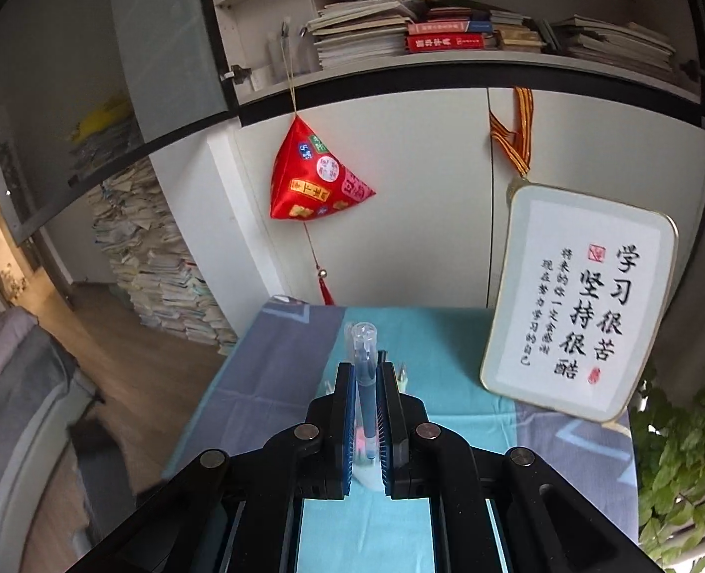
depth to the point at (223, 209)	65.3 cm
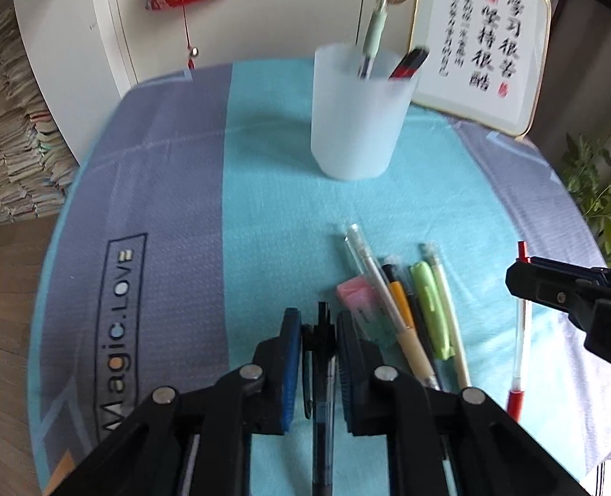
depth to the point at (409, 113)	29.0 cm
